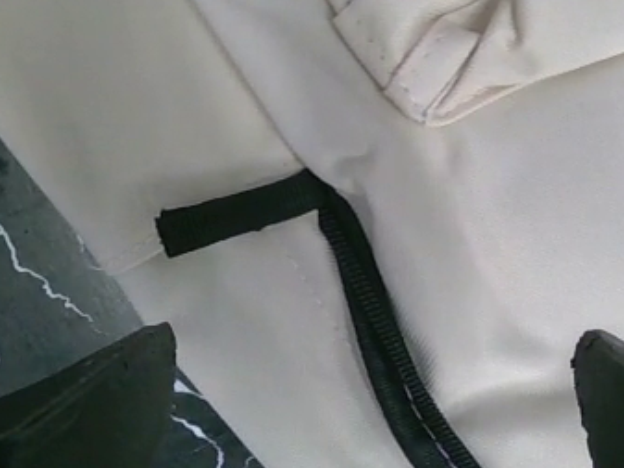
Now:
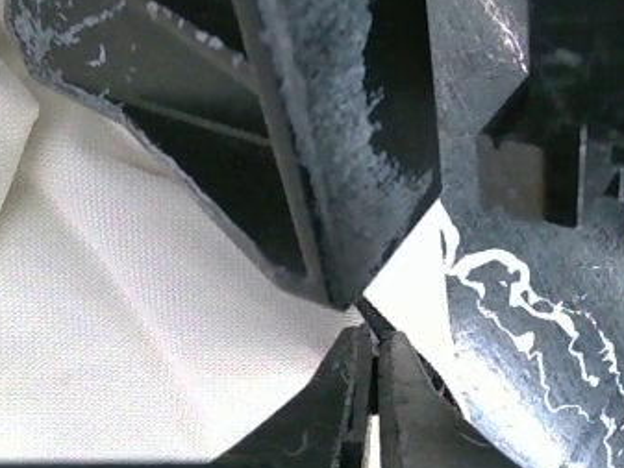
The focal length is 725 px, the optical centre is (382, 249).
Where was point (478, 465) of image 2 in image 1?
on the gripper
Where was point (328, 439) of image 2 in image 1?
on the gripper
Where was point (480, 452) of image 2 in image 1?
on the gripper
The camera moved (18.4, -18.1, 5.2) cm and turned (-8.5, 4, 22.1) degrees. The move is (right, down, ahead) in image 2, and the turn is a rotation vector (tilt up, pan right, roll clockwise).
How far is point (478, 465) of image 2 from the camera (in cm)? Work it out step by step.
Same point in image 1: it moves with the camera, so can't triangulate
Depth ≈ 8.1 cm
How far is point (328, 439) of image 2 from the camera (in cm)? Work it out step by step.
Same point in image 1: it moves with the camera, so can't triangulate
Depth ≈ 8.6 cm
